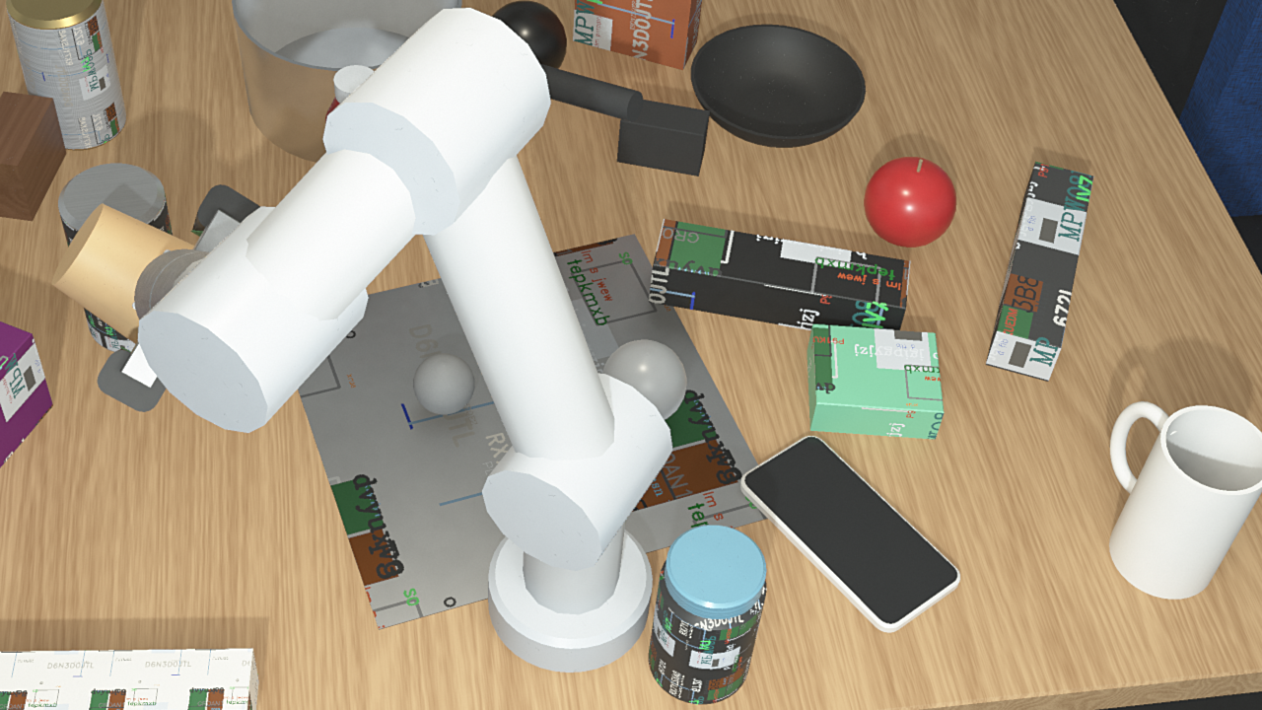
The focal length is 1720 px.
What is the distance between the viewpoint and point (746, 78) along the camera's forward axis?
1394 mm

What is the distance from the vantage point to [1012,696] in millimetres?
1040

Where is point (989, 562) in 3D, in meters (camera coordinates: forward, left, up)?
(1.103, -0.230, -0.133)

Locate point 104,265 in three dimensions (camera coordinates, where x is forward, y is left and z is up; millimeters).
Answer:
(1018, 312, 53)

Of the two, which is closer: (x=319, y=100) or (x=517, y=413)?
(x=517, y=413)

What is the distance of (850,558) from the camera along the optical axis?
1.087 metres

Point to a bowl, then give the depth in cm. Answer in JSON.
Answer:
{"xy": [777, 85], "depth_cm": 139.4}

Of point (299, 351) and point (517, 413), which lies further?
point (517, 413)

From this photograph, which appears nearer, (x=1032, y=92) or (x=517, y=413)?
(x=517, y=413)

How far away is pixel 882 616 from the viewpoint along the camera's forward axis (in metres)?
1.060

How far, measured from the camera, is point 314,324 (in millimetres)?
813

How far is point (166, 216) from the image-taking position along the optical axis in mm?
1108

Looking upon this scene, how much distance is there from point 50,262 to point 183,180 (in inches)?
4.69

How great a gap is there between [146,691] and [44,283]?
1.211 feet

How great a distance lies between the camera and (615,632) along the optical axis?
1010 millimetres

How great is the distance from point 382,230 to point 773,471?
410mm

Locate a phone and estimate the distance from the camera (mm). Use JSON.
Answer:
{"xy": [850, 533], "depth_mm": 1099}

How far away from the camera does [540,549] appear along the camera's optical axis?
951 millimetres

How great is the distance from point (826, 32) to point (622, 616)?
63.2 centimetres
